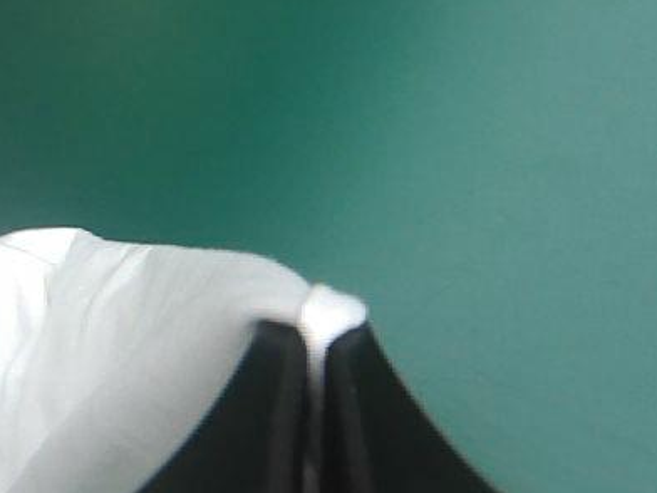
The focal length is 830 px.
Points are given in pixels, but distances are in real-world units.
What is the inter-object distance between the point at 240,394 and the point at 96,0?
38.0 cm

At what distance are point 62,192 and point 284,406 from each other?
32.8cm

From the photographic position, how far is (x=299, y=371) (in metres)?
0.102

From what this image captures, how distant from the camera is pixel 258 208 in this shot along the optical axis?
385 mm

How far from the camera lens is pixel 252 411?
0.093 meters

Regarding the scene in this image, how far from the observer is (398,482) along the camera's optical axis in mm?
80

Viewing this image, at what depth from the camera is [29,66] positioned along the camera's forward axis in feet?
1.373

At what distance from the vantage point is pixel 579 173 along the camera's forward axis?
377mm

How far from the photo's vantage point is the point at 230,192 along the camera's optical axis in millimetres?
389

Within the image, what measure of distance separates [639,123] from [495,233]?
86 mm

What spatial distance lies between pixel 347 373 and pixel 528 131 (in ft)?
1.004

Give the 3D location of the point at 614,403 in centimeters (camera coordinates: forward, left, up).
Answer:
(34.7, -11.5, -6.2)

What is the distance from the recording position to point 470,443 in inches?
13.65

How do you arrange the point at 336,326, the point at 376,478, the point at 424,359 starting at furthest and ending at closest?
the point at 424,359 → the point at 336,326 → the point at 376,478

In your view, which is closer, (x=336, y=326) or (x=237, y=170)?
(x=336, y=326)

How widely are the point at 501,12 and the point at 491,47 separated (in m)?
0.021

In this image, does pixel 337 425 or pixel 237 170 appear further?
pixel 237 170

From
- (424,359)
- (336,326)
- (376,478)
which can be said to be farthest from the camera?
(424,359)

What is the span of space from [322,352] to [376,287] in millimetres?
263

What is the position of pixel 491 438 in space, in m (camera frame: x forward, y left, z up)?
(0.347, -0.065, -0.076)

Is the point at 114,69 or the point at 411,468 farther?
the point at 114,69

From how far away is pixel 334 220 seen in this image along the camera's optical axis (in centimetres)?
38.0

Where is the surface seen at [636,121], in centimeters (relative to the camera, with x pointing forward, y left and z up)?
(38.2, -14.1, 5.8)
